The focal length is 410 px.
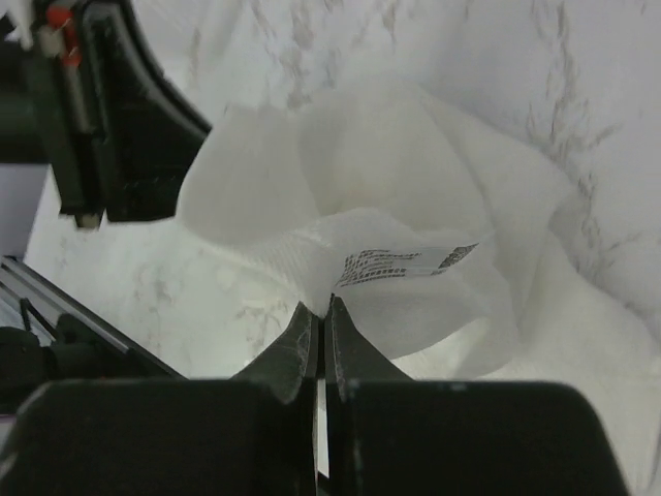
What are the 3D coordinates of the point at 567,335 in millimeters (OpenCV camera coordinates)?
(167, 60, 280)

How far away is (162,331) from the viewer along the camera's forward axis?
491 millimetres

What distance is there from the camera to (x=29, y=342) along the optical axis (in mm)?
445

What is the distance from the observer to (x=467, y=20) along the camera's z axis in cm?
35.1

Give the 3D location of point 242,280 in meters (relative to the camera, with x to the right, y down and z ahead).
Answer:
(-0.094, 0.034, 0.439)

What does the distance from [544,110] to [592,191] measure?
74 millimetres

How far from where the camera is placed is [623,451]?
27.2 centimetres

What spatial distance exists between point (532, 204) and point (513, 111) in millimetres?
83

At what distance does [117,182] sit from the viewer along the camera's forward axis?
0.198 metres

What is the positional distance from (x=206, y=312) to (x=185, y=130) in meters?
0.297

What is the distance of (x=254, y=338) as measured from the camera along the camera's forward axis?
42.5cm

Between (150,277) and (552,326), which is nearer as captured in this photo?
(552,326)

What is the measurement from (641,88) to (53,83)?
0.363m

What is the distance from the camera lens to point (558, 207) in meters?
0.302

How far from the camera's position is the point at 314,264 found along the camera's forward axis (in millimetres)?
136

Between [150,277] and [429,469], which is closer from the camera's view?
[429,469]

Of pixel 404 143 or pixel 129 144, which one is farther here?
pixel 404 143
